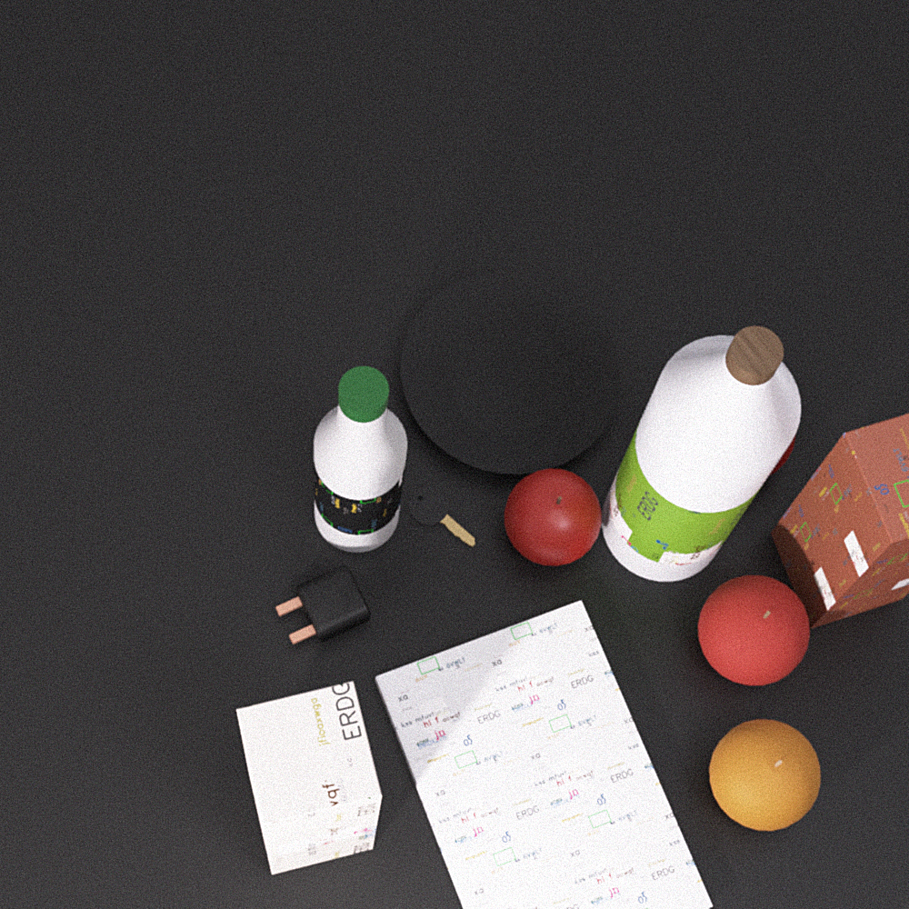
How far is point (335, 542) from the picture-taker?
4.280 ft

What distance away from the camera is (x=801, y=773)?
1.216 metres

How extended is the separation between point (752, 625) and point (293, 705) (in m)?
0.342

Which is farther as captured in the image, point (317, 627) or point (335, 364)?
point (335, 364)

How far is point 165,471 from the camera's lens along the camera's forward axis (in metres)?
1.326

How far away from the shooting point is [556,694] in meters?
1.276

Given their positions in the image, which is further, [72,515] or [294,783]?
[72,515]

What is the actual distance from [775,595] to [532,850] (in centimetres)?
23.6

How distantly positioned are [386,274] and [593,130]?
20.4 cm

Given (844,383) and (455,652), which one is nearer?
(455,652)

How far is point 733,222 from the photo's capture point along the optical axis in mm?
1426

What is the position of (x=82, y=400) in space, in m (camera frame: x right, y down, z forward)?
(-0.268, -0.039, 1.340)

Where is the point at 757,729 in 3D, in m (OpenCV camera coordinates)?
(0.200, 0.182, 1.230)

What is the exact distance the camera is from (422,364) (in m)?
1.353

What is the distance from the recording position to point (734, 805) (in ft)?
4.010

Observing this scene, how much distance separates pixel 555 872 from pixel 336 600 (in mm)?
234

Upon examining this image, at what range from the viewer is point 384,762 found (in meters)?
1.265
